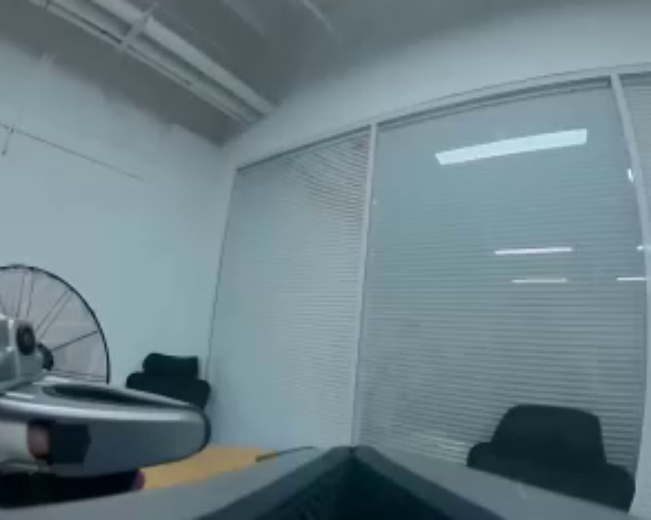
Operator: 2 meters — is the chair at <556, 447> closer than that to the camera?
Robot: yes
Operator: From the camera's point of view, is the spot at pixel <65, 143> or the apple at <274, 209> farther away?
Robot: not in the image
